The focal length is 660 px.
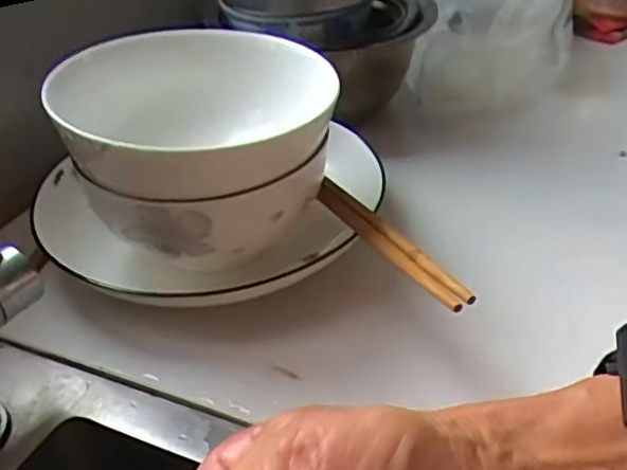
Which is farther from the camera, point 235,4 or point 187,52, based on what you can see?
point 235,4

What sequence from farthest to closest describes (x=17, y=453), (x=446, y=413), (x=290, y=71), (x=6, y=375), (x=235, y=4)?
(x=235, y=4), (x=290, y=71), (x=6, y=375), (x=17, y=453), (x=446, y=413)

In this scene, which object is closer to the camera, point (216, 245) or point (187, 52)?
point (216, 245)

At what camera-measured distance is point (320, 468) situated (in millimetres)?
206

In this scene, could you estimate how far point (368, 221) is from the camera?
335mm

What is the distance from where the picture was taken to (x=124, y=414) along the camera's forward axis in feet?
0.989

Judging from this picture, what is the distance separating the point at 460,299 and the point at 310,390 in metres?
0.081

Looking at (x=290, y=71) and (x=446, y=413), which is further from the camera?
(x=290, y=71)

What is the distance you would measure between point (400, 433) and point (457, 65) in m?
0.394

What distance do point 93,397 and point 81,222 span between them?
0.291 ft

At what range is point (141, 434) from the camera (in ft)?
0.960

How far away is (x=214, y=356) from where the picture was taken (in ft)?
1.055

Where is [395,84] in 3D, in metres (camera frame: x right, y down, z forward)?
(0.062, -0.115, 0.503)

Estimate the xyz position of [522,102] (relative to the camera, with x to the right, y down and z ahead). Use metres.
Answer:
(0.168, -0.107, 0.531)

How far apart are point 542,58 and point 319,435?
1.399 ft

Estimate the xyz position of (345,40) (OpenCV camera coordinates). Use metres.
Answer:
(0.022, -0.132, 0.450)

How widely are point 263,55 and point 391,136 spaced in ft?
0.579

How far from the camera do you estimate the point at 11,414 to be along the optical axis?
12.01 inches

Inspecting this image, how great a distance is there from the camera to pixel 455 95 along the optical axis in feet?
1.731

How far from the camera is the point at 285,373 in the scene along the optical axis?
0.312 m

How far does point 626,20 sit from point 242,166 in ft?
1.959

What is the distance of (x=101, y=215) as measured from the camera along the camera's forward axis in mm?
335

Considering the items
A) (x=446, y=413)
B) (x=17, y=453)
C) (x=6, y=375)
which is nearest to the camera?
(x=446, y=413)
